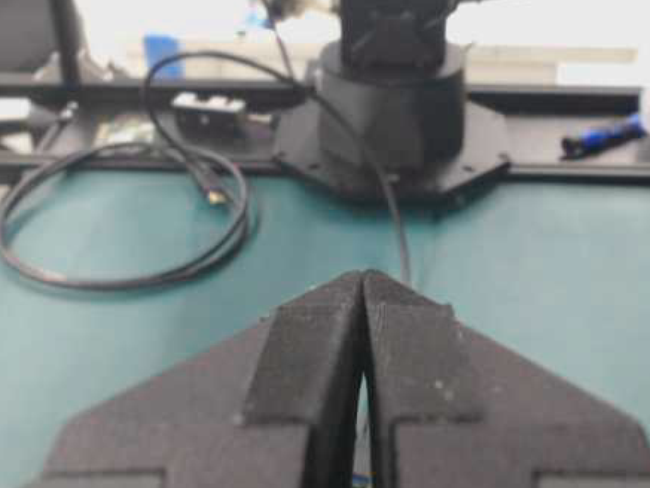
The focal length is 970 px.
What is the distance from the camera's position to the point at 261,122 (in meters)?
0.66

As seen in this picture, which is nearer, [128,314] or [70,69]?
[128,314]

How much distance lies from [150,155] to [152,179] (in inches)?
0.96

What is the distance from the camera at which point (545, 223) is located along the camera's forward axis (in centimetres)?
55.5

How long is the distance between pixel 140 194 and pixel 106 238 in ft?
0.17

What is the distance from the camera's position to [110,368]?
17.85 inches

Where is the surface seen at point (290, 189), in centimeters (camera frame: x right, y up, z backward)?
(-2.1, 3.3, -60.1)

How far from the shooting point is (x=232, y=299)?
501 mm

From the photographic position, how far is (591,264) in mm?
520

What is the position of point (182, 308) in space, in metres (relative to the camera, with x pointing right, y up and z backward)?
(-0.072, -0.033, -0.493)

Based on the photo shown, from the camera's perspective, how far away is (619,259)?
0.52 meters

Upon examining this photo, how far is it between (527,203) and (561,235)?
39 millimetres

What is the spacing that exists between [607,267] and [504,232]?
0.06m

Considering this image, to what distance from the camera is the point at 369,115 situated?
54.9cm

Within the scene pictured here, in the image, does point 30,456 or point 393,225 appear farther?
point 393,225

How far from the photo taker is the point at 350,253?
1.774ft

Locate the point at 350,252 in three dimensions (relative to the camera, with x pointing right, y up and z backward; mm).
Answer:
(14, -5, -542)

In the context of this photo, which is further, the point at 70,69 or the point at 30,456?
the point at 70,69

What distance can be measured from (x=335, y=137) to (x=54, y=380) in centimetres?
22.4

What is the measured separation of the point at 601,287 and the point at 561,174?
112 mm

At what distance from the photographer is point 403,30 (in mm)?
531
